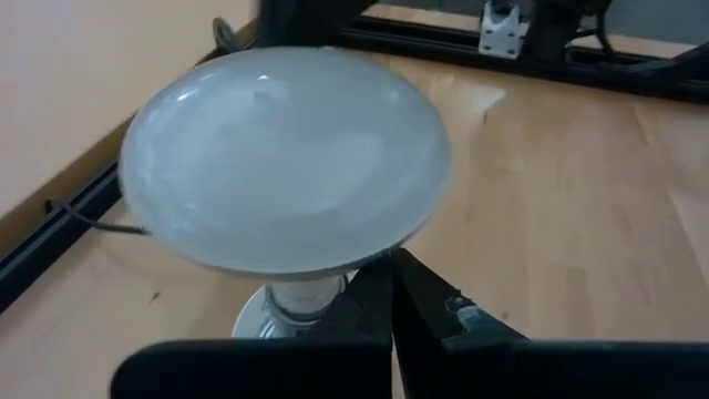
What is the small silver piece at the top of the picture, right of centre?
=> It is a metal bracket or plate with holes in it.
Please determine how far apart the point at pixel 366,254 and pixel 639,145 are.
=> approximately 0.402 meters
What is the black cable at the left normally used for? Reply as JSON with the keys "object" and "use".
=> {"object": "black cable", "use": "carrying electrical power or signals"}
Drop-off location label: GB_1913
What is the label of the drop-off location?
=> The drop-off location is labelled GB_1913.
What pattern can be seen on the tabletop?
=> The tabletop has a light wood grain pattern.
